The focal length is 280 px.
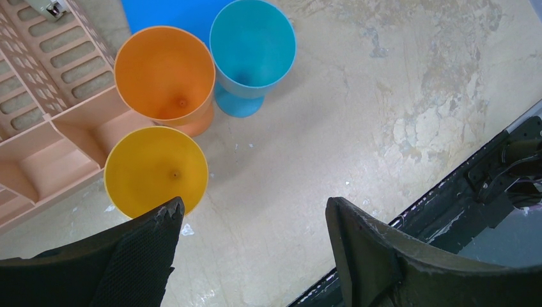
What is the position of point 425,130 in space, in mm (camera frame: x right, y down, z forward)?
(263, -45, 476)

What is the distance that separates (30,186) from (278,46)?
13.22 inches

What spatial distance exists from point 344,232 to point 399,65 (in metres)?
0.432

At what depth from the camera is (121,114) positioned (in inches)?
14.68

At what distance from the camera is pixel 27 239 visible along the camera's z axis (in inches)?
13.69

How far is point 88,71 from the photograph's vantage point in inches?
14.57

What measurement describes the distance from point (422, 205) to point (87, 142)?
0.508 m

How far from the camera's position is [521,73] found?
52.6 centimetres

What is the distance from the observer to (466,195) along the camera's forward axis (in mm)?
480

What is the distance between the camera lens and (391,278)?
0.081m

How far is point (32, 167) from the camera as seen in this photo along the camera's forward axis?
1.094 ft

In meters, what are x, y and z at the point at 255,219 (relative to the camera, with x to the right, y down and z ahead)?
(-0.028, 0.093, 0.408)

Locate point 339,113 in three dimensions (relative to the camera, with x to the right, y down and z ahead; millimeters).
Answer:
(104, -69, 444)

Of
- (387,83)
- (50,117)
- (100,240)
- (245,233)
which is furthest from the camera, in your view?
(387,83)

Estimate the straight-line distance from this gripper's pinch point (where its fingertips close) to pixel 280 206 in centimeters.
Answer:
27.4

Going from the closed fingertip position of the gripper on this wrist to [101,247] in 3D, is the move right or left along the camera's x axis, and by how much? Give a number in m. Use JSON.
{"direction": "left", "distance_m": 0.043}

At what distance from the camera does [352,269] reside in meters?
0.119

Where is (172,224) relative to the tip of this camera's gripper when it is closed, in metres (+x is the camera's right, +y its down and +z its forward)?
(-0.041, 0.008, -0.016)

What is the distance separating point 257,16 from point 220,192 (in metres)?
0.238

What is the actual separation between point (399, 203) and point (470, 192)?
0.461ft

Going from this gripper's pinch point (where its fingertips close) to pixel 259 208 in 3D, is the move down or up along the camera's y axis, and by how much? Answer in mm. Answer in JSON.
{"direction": "down", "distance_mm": 53}

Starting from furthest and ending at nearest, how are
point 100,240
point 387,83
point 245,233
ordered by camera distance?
point 387,83, point 245,233, point 100,240

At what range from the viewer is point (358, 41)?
1.503 feet

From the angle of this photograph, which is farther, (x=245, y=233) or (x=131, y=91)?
(x=245, y=233)

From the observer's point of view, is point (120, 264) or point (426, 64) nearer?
point (120, 264)

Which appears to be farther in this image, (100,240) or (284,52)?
(284,52)

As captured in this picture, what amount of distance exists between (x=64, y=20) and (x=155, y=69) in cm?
21.1
